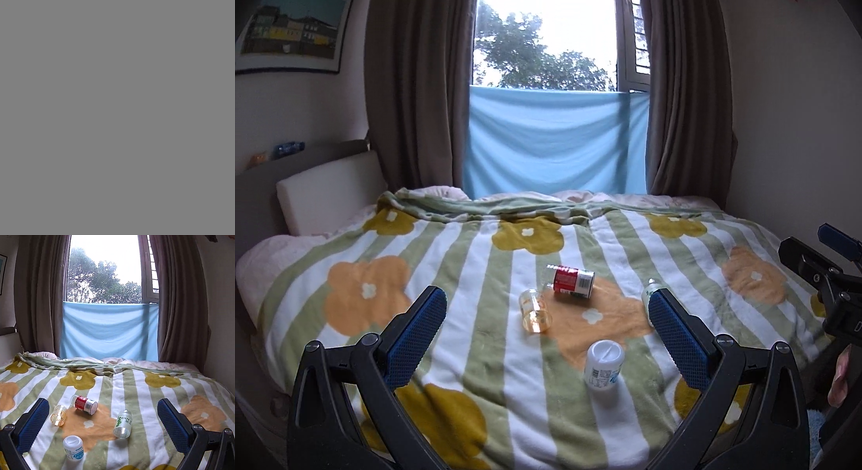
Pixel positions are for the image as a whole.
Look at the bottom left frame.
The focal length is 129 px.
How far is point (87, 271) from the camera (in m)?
1.184
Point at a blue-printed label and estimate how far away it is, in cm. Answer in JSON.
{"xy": [73, 449], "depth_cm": 30.8}
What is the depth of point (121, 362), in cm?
109.3
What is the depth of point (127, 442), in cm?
39.3
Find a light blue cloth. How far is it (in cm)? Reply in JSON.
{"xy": [109, 330], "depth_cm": 133.8}
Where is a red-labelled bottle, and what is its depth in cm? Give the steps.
Pixel: (86, 405)
Opposite edges: (71, 400), (97, 409)
Size in pixels = √((97 - 71)² + (409 - 400)²) = 28 px
Physical size ≈ 12.7 cm
Distance from the camera = focal length × physical size / size in pixels = 129 × 12.7 / 28 = 58.5 cm
